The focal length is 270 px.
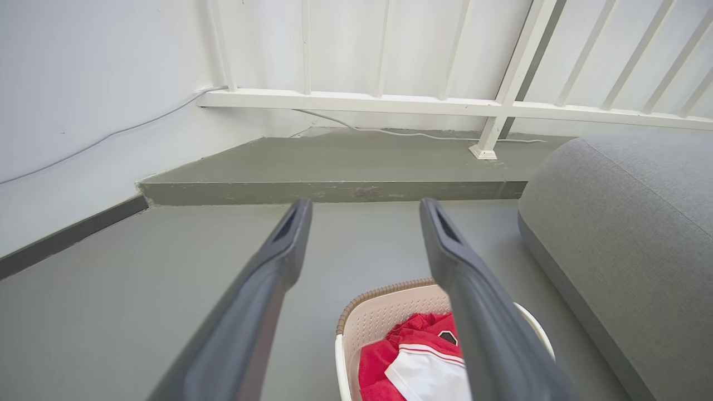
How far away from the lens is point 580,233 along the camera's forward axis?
488 millimetres

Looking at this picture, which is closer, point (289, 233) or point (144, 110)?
point (289, 233)

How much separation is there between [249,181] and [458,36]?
0.64 metres

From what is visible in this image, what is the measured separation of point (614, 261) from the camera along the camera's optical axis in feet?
1.40

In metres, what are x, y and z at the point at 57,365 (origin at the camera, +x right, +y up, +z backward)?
(-0.488, -0.285, -0.411)

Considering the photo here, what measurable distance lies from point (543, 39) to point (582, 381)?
0.97 meters

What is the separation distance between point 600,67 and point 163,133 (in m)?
1.29

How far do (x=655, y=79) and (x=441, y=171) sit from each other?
79.9 cm

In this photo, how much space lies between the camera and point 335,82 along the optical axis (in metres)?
0.93

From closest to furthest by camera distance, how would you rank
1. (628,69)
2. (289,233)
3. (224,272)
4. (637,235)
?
(289,233), (637,235), (224,272), (628,69)

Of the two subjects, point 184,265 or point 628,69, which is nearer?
point 184,265

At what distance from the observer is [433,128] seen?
1.05 m

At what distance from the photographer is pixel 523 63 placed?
0.73 m

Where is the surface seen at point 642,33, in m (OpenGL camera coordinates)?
(0.873, 0.481, -0.771)

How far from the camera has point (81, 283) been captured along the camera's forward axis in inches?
20.57

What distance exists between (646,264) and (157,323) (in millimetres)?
805

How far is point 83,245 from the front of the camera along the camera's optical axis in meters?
0.59

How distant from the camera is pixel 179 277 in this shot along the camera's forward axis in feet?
1.82

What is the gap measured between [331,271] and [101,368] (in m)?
0.42

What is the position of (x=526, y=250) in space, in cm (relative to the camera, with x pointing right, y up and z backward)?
(44.0, -15.2, -69.3)

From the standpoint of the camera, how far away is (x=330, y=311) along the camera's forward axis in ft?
1.75

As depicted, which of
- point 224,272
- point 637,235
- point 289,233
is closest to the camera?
point 289,233

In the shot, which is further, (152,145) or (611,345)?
(152,145)
